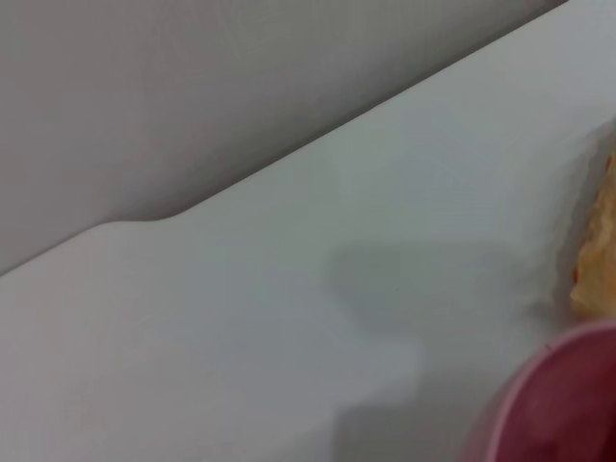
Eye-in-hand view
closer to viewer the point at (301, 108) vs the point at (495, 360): The point at (495, 360)
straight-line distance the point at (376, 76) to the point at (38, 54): 22.0 centimetres
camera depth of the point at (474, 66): 38.6 centimetres
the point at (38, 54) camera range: 27.4 centimetres
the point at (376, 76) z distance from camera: 40.6 centimetres
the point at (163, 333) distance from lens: 34.6 centimetres
